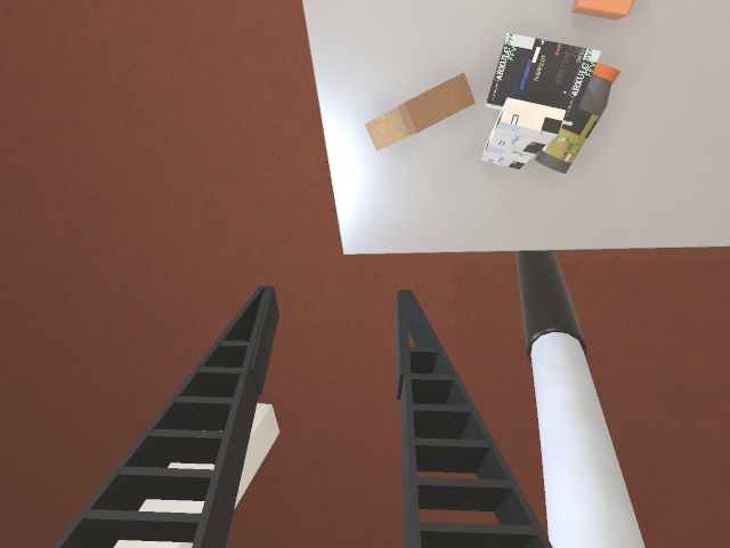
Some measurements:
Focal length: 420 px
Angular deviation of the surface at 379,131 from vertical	90 deg
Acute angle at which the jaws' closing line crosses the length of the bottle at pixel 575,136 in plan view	71 deg
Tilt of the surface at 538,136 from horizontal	68 deg
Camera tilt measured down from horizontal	60 deg
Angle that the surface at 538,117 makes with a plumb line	69 deg
